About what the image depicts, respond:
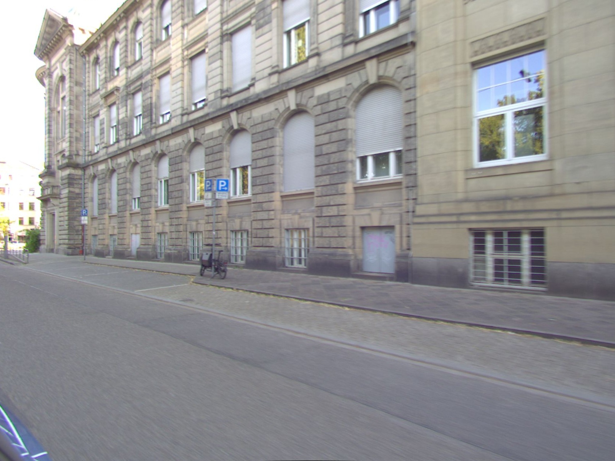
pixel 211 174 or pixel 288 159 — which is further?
pixel 211 174

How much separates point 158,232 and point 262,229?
9010 mm

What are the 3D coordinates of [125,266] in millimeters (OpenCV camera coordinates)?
(-9856, 1875, 20941)

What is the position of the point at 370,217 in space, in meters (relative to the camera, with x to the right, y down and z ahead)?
(1.95, -0.40, 11.89)

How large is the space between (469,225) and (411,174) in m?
2.24

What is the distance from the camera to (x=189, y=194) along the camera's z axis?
1972 cm

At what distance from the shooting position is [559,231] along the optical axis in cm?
816

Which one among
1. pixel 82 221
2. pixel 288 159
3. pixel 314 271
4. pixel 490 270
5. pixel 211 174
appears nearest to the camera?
pixel 490 270

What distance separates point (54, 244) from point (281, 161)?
26.9 m

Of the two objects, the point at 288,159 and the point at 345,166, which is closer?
the point at 345,166

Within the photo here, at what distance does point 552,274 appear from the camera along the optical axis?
8.22 meters

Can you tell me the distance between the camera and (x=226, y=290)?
10.9 m

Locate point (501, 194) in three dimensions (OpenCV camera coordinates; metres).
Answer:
(4.70, -0.83, 9.20)

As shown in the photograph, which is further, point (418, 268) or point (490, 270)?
point (418, 268)

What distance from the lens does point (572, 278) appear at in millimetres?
7976

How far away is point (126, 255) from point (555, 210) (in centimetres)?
2306

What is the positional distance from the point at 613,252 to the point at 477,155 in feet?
12.0

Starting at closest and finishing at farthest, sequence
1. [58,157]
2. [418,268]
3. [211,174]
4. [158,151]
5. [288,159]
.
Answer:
[418,268], [288,159], [211,174], [158,151], [58,157]

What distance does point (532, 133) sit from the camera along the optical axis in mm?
9852

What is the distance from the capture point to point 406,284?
10.7 metres

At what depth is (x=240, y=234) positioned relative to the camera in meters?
16.6

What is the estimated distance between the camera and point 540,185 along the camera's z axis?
863cm

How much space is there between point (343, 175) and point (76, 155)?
25.7m
